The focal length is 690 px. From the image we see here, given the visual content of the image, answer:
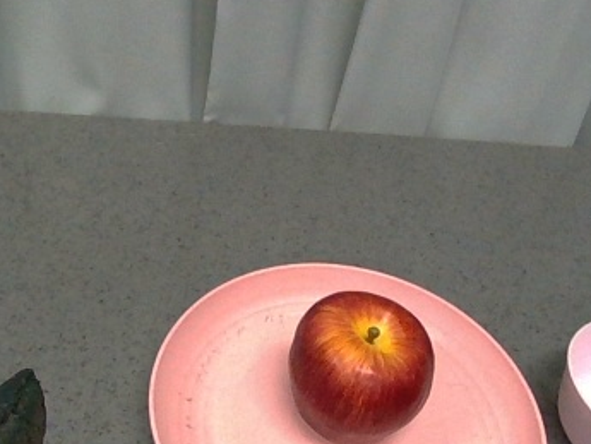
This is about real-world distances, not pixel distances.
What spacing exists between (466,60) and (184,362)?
0.430 m

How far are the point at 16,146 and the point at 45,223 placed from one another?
4.57 inches

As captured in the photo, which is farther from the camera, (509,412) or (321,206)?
(321,206)

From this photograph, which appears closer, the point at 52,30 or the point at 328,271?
the point at 328,271

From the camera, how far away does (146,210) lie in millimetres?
544

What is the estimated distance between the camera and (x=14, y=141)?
59.6 centimetres

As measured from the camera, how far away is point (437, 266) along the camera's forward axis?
1.785 ft

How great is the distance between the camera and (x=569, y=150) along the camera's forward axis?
74.0cm

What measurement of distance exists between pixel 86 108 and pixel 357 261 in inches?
12.23

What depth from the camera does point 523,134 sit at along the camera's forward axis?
28.81 inches

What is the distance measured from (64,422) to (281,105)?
15.56 inches

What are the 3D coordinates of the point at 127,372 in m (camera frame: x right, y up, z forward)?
(-0.103, -0.092, 0.409)

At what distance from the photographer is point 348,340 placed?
354 millimetres

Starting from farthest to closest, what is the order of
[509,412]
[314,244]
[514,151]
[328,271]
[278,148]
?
1. [514,151]
2. [278,148]
3. [314,244]
4. [328,271]
5. [509,412]

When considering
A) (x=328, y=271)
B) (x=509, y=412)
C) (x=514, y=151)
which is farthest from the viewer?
(x=514, y=151)

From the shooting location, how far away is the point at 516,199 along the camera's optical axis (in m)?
0.644

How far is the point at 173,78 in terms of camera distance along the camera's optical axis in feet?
2.111

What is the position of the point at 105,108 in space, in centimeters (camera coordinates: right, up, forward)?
(-18.3, 10.8, 65.7)

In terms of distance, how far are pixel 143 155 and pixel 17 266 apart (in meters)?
0.174

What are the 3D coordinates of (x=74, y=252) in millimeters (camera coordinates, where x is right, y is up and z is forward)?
(-162, -23, 491)

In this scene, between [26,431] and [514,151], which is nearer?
[26,431]

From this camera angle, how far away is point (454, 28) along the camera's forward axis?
2.137 feet

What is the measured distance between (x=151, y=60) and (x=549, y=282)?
0.394 metres
